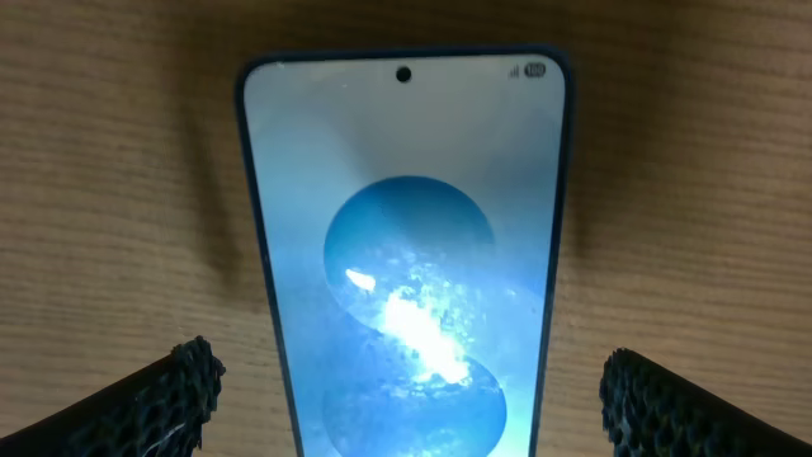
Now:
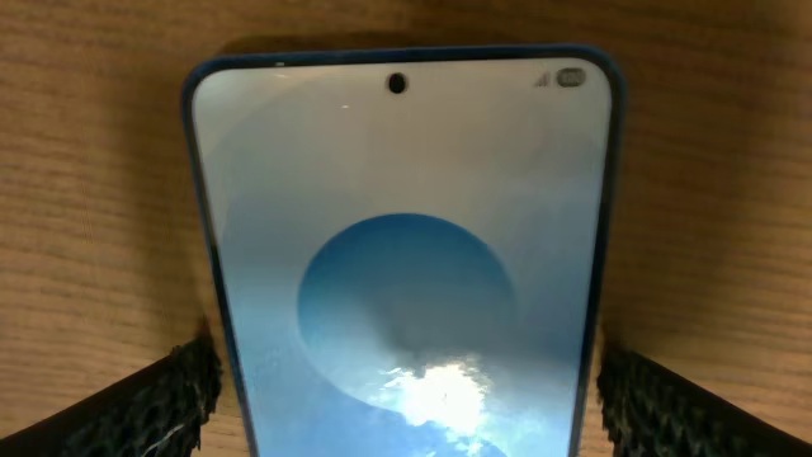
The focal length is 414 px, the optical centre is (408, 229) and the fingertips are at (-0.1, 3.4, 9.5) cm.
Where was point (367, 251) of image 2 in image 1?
[378, 205]
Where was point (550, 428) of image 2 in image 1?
[522, 344]
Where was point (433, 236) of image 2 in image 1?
[431, 193]
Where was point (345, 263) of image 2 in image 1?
[362, 216]
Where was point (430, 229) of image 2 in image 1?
[429, 187]
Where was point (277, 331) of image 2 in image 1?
[307, 272]
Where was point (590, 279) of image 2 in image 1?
[552, 229]
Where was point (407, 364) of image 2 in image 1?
[410, 296]
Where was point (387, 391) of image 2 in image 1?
[394, 318]
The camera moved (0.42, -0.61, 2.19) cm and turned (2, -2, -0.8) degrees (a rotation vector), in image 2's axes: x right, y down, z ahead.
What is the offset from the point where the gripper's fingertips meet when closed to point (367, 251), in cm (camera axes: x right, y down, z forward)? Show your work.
Match in image 1: (378, 205)
Lens distortion: small
With the camera's turn undone = (378, 205) rotated by (-2, 2, 0.8) degrees = (393, 219)
Parallax in y = 219 − 251 = -32 px
Pixels from centre = 219 − 229 = -10 px
Depth = (focal length × move down − pixels from centre × move ahead) ÷ parallax = (414 × (-0.61) − (-10) × 2.19) ÷ (-32) = (-252.54 − (-21.9)) ÷ (-32) = -230.64 ÷ (-32) = 7.2 cm
Right of the camera = (x − centre x) × depth ÷ focal length = (367 − 408) × 7.2 ÷ 414 = -0.7 cm
Down from the camera = (y − centre y) × depth ÷ focal length = (251 − 229) × 7.2 ÷ 414 = 0.4 cm
From the fingertips = (right, down, depth) − fingertips = (-0.7, 0.4, 7.2) − (-0.1, 3.4, 9.5) = (-0.6, -3.0, -2.3) cm
Would the fingertips close on that exact spot? no
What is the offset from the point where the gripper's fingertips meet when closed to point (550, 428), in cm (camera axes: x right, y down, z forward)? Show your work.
Match in image 1: (522, 344)
Lens distortion: small
With the camera's turn undone = (522, 344) rotated by (-2, 2, 0.8) degrees = (537, 363)
Parallax in y = 363 − 428 = -65 px
Pixels from centre = 363 − 229 = 134 px
Depth = (focal length × move down − pixels from centre × move ahead) ÷ parallax = (414 × (-0.61) − 134 × 2.19) ÷ (-65) = (-252.54 − 293.46) ÷ (-65) = -546 ÷ (-65) = 8.4 cm
Right of the camera = (x − centre x) × depth ÷ focal length = (550 − 408) × 8.4 ÷ 414 = 2.9 cm
Down from the camera = (y − centre y) × depth ÷ focal length = (428 − 229) × 8.4 ÷ 414 = 4.0 cm
From the fingertips = (right, down, depth) − fingertips = (2.9, 4.0, 8.4) − (-0.1, 3.4, 9.5) = (3.0, 0.6, -1.1) cm
Would the fingertips close on that exact spot? maybe
